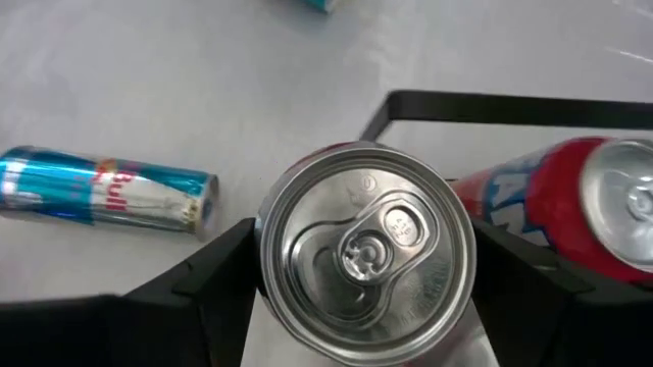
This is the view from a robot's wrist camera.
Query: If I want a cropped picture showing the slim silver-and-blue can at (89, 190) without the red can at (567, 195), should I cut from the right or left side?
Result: right
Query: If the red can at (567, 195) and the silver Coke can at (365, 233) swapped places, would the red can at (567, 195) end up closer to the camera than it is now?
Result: yes
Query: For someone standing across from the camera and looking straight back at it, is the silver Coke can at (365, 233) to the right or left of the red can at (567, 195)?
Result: right
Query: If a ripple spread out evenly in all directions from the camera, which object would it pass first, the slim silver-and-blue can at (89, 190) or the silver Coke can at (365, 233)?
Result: the silver Coke can
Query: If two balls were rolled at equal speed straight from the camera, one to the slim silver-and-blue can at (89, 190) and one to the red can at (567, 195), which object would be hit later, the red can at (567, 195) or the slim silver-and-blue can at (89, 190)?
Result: the slim silver-and-blue can
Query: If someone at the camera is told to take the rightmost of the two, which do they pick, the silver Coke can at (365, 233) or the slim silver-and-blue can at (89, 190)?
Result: the silver Coke can
